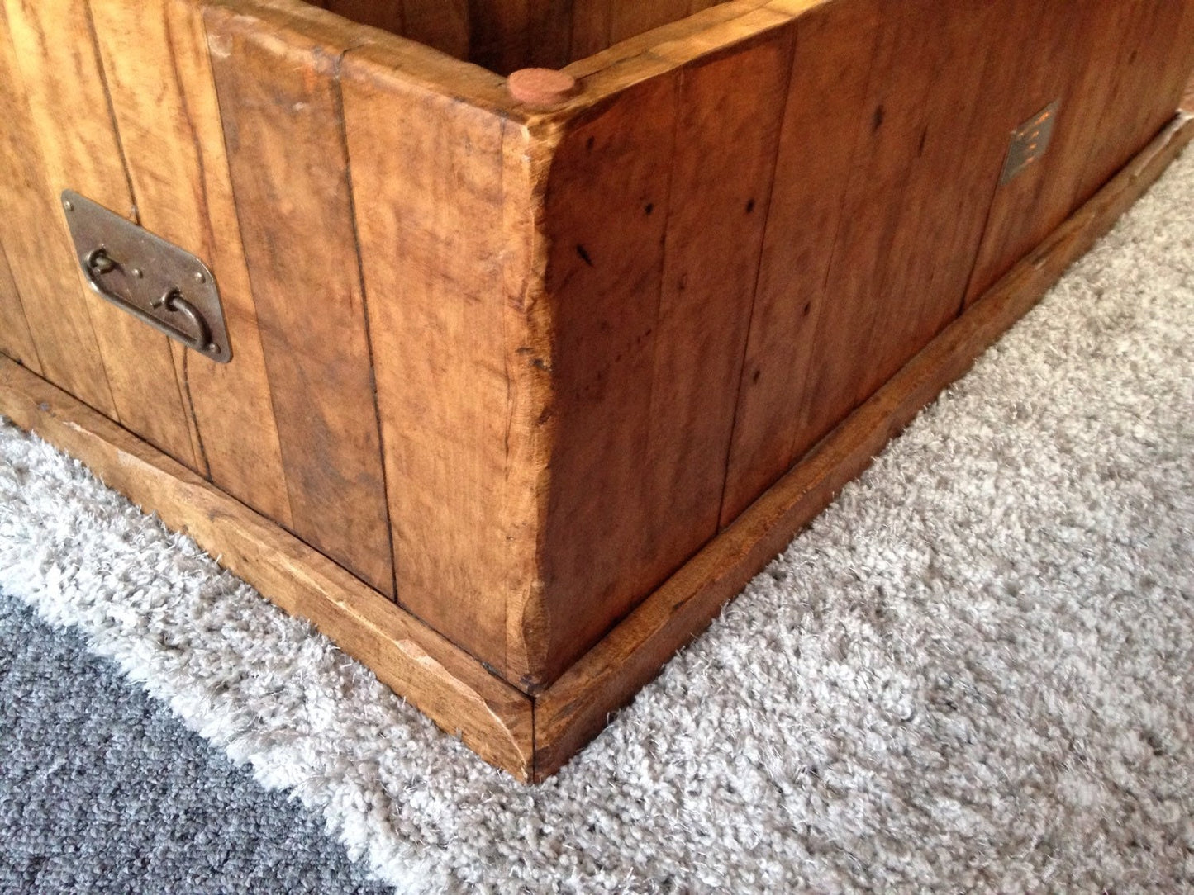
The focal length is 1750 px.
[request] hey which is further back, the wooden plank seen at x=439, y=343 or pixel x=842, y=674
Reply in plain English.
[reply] Pixel x=842, y=674.
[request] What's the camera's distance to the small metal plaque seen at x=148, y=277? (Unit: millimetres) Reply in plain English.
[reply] Maybe 987 mm.
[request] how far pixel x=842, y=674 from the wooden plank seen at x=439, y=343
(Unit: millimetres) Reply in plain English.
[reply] They're about 342 mm apart.
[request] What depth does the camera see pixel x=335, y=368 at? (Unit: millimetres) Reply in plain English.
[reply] Close to 923 mm.
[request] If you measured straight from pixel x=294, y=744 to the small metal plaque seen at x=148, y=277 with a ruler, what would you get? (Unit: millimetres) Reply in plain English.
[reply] Roughly 276 mm in a straight line.
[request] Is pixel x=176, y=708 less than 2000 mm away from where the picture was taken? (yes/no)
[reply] Yes
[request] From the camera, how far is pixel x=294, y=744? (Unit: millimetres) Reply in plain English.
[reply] Pixel x=294, y=744 sits about 977 mm away.
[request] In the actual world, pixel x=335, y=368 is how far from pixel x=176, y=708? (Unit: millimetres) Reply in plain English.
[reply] ~230 mm
